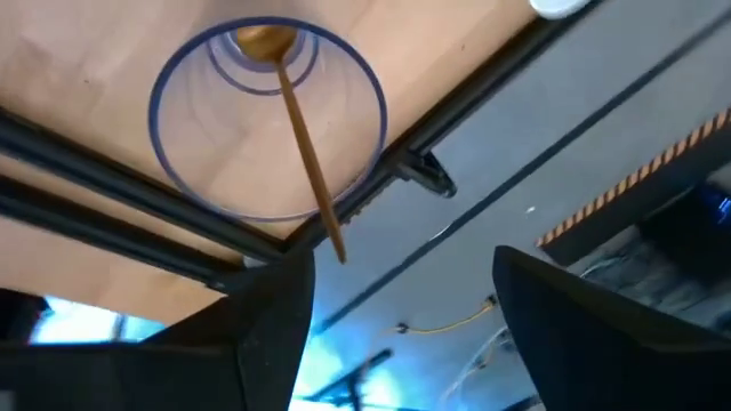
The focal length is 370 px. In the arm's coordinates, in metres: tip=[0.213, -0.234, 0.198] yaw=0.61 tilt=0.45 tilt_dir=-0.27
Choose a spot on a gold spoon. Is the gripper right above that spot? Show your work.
Gold spoon: pixel (265, 41)
Where the gripper would land: (298, 61)
Offset right in the image ≈ -0.019 m
Offset up in the image ≈ 0.015 m
Image right, in the arm's axes = (cos(yaw), sin(yaw)) = (cos(0.61), sin(0.61)) = (0.820, 0.573)
Image up, in the arm's axes = (-sin(yaw), cos(yaw)) = (-0.573, 0.820)
Move = offset right × image right + offset up × image up = -0.019 × (0.820, 0.573) + 0.015 × (-0.573, 0.820) = (-0.024, 0.001) m
New position = tip + move = (0.213, -0.234) + (-0.024, 0.001) = (0.189, -0.233) m
Distance to move = √((-0.024)² + 0.001²) = 0.024 m
Lined up (within 0.02 m)? 0.024 ≥ 0.02, so no
